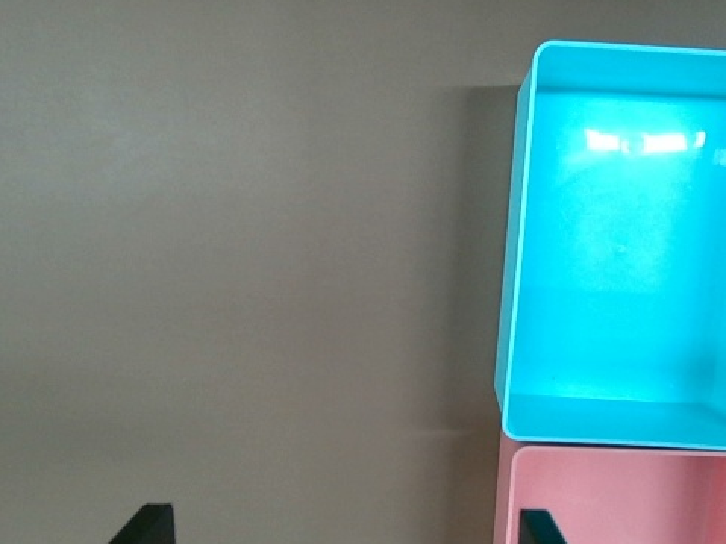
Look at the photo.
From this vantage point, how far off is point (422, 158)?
0.563 m

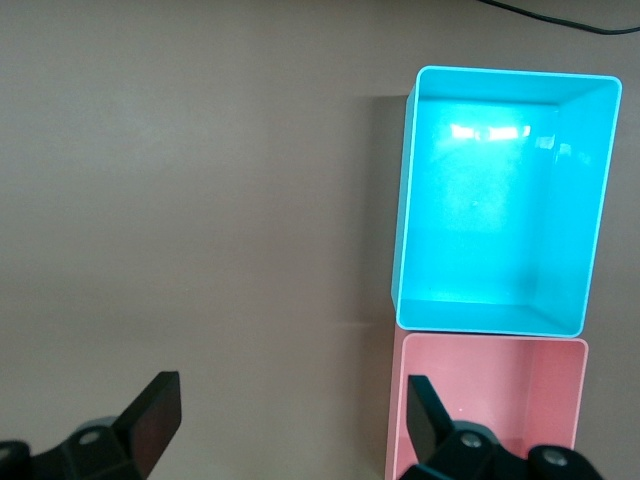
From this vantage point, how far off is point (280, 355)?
0.606 m

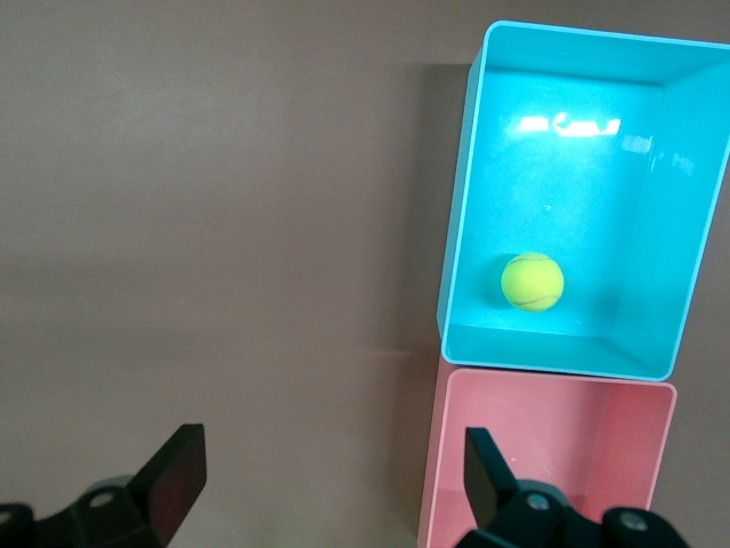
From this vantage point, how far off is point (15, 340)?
0.547 m

